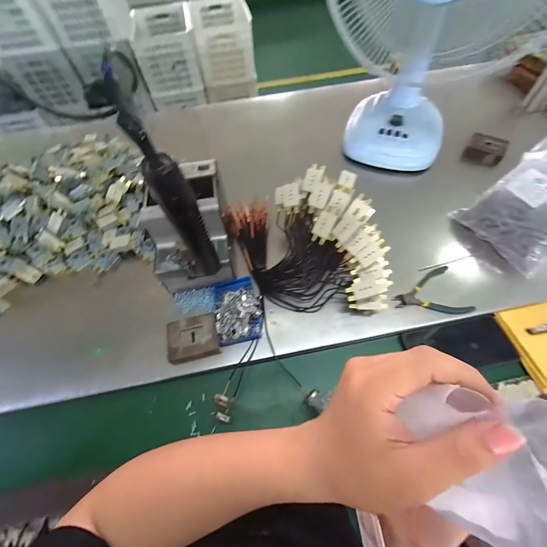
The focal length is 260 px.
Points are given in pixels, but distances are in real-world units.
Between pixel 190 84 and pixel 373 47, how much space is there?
5.950 ft

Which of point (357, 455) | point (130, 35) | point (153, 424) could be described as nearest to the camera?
point (357, 455)

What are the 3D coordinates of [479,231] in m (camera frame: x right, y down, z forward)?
(0.404, -0.082, 0.517)

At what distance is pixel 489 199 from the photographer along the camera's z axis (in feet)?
1.66

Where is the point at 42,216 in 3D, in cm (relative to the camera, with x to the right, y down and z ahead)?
(-48.0, -11.8, 54.7)

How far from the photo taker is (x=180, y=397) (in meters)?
0.42

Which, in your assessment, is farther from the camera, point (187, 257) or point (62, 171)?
point (62, 171)

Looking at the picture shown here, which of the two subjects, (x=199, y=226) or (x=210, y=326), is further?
(x=210, y=326)

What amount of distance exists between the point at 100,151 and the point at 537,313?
998 millimetres

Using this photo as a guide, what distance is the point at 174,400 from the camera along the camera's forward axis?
0.42 meters

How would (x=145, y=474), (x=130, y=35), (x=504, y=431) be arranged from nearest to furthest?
(x=504, y=431) → (x=145, y=474) → (x=130, y=35)

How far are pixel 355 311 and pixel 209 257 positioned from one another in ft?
0.89

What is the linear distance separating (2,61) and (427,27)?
2413 mm

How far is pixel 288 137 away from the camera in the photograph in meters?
0.88

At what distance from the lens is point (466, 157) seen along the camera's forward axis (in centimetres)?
66.2

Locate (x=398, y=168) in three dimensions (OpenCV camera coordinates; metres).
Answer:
(0.295, -0.247, 0.622)

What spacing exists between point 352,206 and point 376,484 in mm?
358

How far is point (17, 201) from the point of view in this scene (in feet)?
1.76

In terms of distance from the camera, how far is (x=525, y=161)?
0.50 m

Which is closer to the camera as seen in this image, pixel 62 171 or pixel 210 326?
pixel 210 326

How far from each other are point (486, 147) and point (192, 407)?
2.804 feet

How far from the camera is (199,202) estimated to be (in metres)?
0.39

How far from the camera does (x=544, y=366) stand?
405 millimetres
